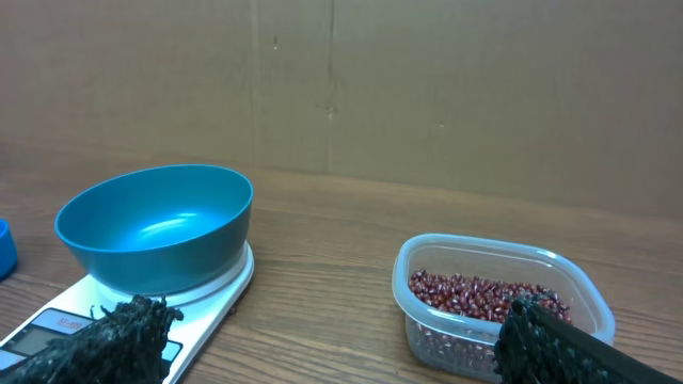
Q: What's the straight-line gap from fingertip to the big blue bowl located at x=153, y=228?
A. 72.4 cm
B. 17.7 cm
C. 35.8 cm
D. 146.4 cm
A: C
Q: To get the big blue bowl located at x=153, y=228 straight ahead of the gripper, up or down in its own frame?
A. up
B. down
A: B
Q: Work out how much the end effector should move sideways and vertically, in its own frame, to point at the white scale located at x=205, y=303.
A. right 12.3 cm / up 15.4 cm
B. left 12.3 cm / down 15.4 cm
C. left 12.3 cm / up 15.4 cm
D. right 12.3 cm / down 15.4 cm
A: B
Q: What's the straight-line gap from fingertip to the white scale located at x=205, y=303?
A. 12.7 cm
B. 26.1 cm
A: B
